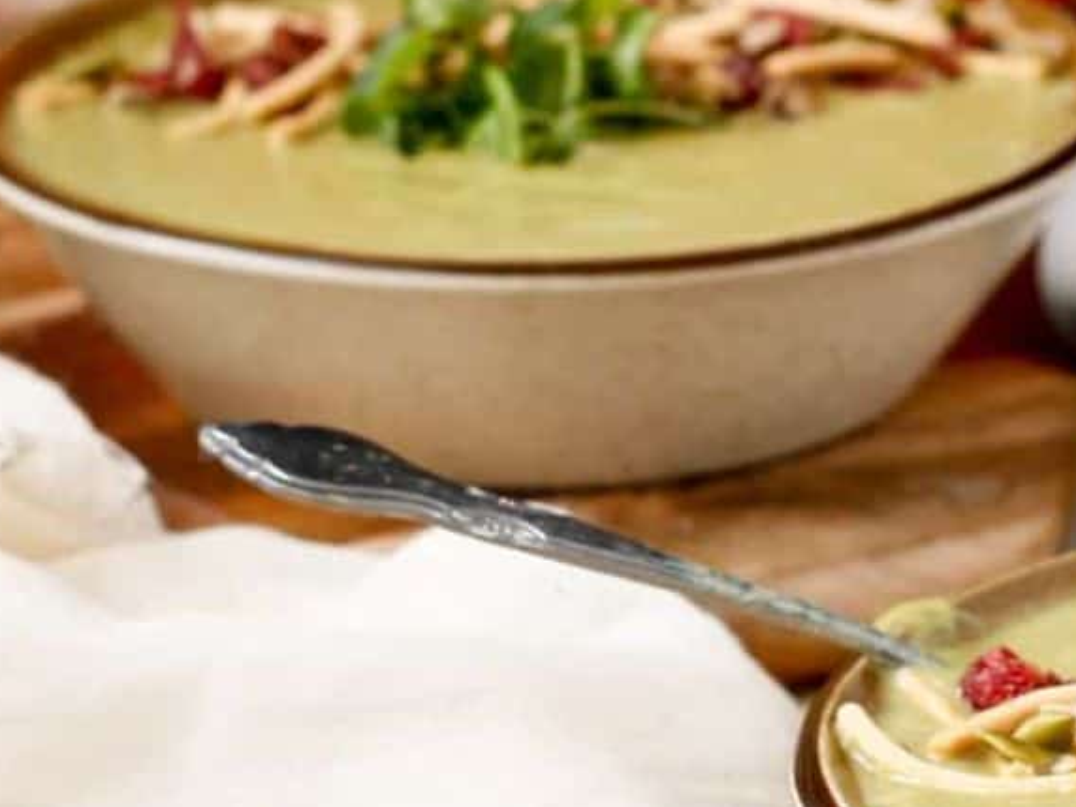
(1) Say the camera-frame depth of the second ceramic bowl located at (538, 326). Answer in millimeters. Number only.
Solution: 801
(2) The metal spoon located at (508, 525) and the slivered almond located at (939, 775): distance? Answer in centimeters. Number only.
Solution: 7.9
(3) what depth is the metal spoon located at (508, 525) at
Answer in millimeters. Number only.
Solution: 711
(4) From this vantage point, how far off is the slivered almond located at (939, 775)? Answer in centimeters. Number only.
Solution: 66.2
